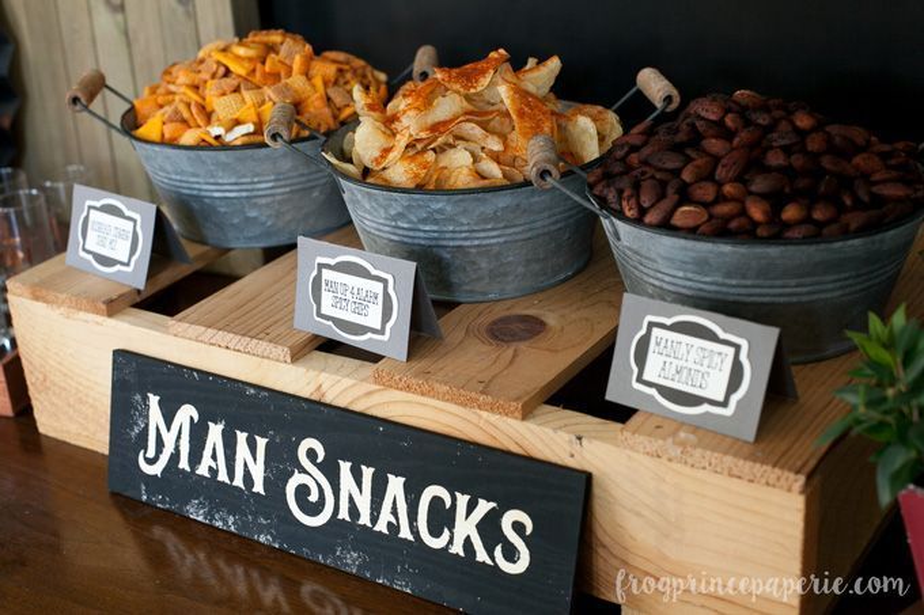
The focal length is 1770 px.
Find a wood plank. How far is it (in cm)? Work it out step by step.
Location: (510, 348)
Edges: (379, 383), (621, 296)
Size in pixels = √((621 - 379)² + (383 - 296)²) = 257 px
Actual size ≈ 15.0 cm
Distance from the camera = focal length · actual size / size in pixels = 1770 · 15.0 / 257 = 103.3 cm
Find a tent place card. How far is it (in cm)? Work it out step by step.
Location: (696, 365)
Edges: (616, 345), (794, 391)
Size in pixels = √((794 - 616)² + (391 - 345)²) = 184 px
Actual size ≈ 9.7 cm
Distance from the camera = focal length · actual size / size in pixels = 1770 · 9.7 / 184 = 93.3 cm
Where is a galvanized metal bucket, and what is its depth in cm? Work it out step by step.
Location: (230, 185)
Edges: (67, 101), (341, 226)
Size in pixels = √((341 - 67)² + (226 - 101)²) = 301 px
Actual size ≈ 20.2 cm
Distance from the camera = focal length · actual size / size in pixels = 1770 · 20.2 / 301 = 118.8 cm
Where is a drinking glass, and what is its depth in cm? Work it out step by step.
Location: (63, 200)
Edges: (55, 245), (71, 164)
Size in pixels = √((71 - 55)² + (245 - 164)²) = 83 px
Actual size ≈ 6.7 cm
Distance from the camera = focal length · actual size / size in pixels = 1770 · 6.7 / 83 = 142.9 cm
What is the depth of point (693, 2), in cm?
117.9
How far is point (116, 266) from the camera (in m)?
1.17
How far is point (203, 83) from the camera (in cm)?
119.4
